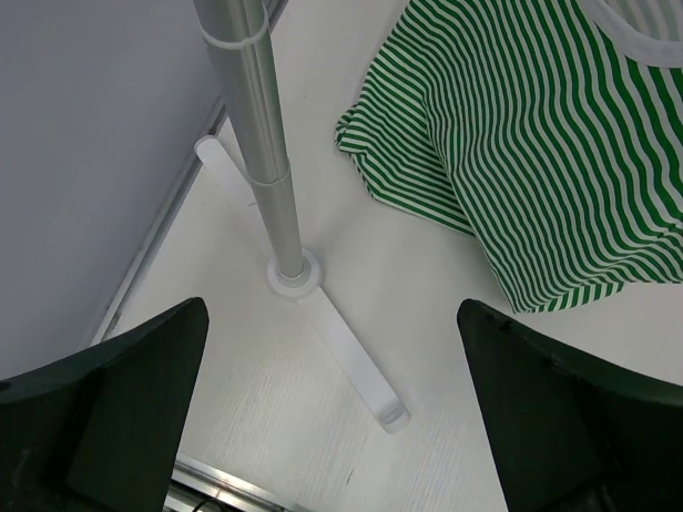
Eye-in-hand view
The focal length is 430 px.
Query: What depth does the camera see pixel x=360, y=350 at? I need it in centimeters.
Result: About 43.5 centimetres.
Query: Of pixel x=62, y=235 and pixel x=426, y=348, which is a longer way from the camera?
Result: Pixel x=426, y=348.
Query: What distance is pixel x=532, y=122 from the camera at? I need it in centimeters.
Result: About 32.5 centimetres.
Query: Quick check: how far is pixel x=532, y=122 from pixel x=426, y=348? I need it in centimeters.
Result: About 24.2 centimetres.
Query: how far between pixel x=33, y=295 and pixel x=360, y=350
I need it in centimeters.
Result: About 30.6 centimetres.
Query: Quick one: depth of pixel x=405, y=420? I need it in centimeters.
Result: About 42.9 centimetres.
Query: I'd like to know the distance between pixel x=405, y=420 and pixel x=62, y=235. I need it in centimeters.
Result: About 36.9 centimetres.
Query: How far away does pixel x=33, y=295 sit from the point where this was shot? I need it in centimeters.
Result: About 38.4 centimetres.
